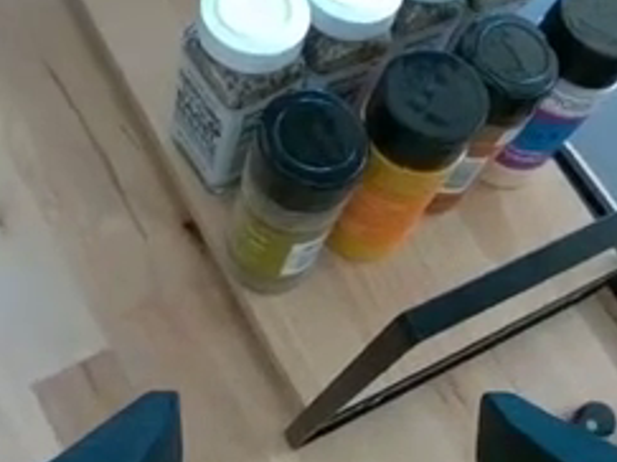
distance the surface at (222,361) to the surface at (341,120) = 161 mm.
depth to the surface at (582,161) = 515 mm.
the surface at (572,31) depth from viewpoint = 358 mm.
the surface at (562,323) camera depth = 478 mm.
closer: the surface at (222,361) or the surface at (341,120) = The surface at (341,120).
